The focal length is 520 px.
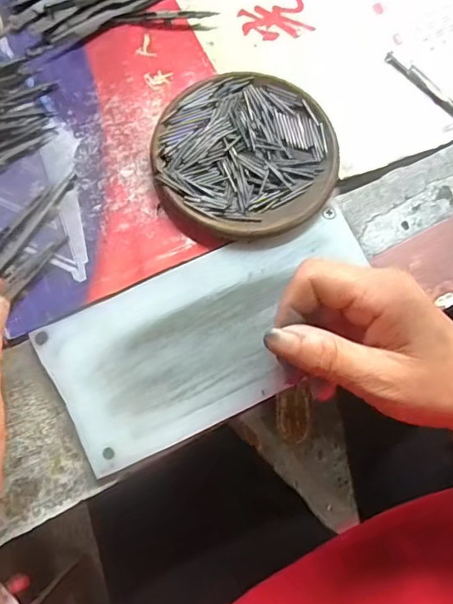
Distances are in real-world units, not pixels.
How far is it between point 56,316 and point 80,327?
0.69 inches

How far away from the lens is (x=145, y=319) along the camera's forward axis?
307 millimetres

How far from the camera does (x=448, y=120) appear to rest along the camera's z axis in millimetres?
344

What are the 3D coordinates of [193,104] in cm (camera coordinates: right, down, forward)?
(-2.1, -12.6, 33.0)

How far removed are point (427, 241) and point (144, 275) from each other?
0.587ft

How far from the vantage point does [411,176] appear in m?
0.34

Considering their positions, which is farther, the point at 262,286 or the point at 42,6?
the point at 42,6

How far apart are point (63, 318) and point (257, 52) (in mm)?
224

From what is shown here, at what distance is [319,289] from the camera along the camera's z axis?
0.791ft

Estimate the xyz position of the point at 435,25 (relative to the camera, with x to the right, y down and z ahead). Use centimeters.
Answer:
(15.2, -20.1, 36.6)

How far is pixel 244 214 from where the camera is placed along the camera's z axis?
0.32m

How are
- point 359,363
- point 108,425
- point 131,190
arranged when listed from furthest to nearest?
point 131,190 > point 108,425 > point 359,363

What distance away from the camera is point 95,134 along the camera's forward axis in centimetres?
34.2

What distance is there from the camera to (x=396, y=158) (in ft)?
1.11

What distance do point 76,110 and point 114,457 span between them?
0.733 ft

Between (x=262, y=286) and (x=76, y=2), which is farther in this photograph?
(x=76, y=2)

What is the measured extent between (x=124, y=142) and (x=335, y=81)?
0.15 meters

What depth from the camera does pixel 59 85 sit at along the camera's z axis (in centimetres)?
35.1

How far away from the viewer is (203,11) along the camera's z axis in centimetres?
35.9

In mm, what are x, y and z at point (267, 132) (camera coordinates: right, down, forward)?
(27, -110, 335)

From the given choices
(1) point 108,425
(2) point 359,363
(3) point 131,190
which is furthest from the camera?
(3) point 131,190

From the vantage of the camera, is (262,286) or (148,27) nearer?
(262,286)

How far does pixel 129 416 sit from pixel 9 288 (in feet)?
0.34
